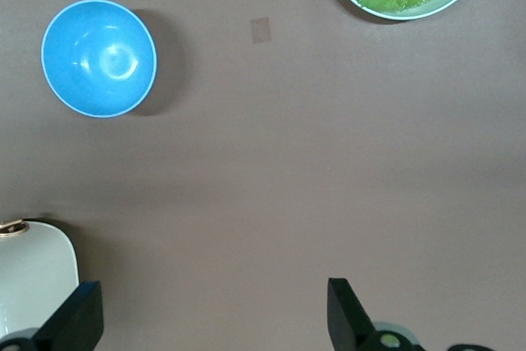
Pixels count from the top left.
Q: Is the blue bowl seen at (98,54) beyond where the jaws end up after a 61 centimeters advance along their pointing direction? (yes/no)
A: No
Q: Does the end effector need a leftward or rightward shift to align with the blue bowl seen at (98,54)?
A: The lateral correction needed for the blue bowl seen at (98,54) is to the left.
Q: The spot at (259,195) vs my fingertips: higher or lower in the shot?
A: In the shot, the spot at (259,195) appears higher than the fingertips.
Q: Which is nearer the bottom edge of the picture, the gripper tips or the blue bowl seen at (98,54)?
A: The gripper tips are closer to the bottom edge than the blue bowl seen at (98,54).
